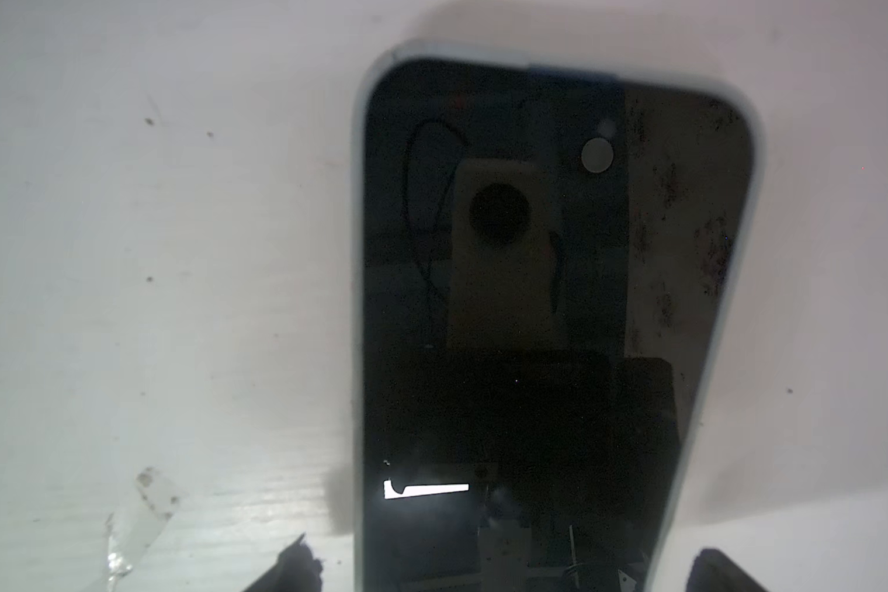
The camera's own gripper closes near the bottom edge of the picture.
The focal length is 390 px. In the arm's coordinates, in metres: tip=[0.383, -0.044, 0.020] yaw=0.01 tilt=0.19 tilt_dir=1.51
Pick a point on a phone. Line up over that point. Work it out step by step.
Phone: pixel (554, 194)
Going straight down, the gripper lands at: (496, 553)
Offset right in the picture ≈ 0.012 m
Offset up in the picture ≈ 0.079 m
Picture right, in the arm's axes = (cos(yaw), sin(yaw)) = (cos(0.01), sin(0.01)) = (1.000, 0.010)
Picture up, in the arm's axes = (-sin(yaw), cos(yaw)) = (-0.010, 1.000)
Move = offset right × picture right + offset up × picture up = 0.012 × (1.000, 0.010) + 0.079 × (-0.010, 1.000) = (0.011, 0.079) m
New position = tip + move = (0.383, -0.044) + (0.011, 0.079) = (0.394, 0.035) m
Length of the move = √(0.011² + 0.079²) = 0.080 m
Lined up before moving (within 0.02 m)? 0.080 ≥ 0.02, so no
